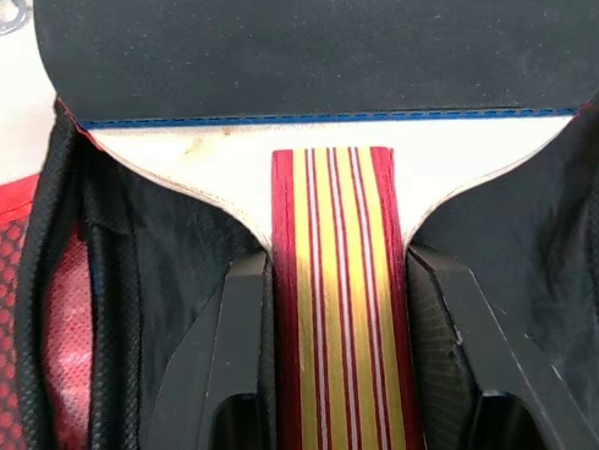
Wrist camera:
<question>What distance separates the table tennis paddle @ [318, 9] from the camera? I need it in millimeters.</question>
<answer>110 mm</answer>
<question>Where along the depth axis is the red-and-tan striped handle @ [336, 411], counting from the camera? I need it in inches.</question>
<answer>3.1 in</answer>
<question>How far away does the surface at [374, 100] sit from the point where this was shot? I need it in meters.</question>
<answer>0.105 m</answer>
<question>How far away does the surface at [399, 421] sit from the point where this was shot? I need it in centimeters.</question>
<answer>7.9 cm</answer>
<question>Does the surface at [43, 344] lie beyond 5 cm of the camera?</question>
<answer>Yes</answer>
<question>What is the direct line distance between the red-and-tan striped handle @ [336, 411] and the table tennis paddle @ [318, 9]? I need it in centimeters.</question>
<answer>8.6 cm</answer>
